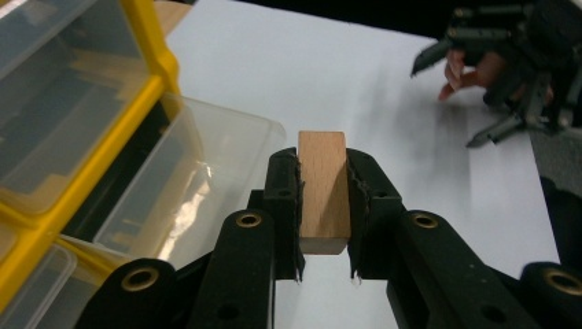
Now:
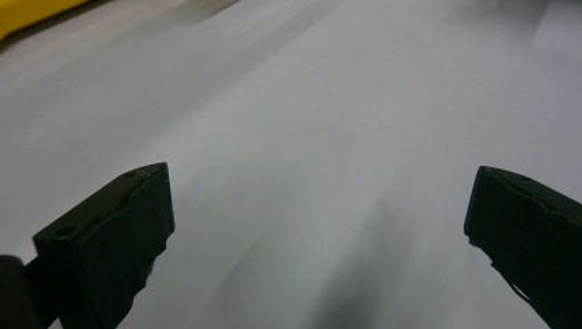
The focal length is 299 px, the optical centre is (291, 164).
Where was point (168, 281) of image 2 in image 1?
out of view
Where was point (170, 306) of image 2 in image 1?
out of view
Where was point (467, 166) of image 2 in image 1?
out of view
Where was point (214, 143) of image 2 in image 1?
out of view
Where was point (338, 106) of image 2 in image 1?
out of view
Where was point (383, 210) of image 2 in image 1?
out of view
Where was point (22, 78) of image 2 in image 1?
out of view
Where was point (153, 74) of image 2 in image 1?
out of view
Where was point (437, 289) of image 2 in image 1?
out of view
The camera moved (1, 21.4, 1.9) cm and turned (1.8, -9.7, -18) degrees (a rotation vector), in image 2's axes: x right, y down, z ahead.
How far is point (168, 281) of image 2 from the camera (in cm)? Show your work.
In image 1: out of view, so can't triangulate
Estimated depth ≈ 12.1 cm
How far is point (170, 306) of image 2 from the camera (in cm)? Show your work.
In image 1: out of view, so can't triangulate
Estimated depth ≈ 11.6 cm
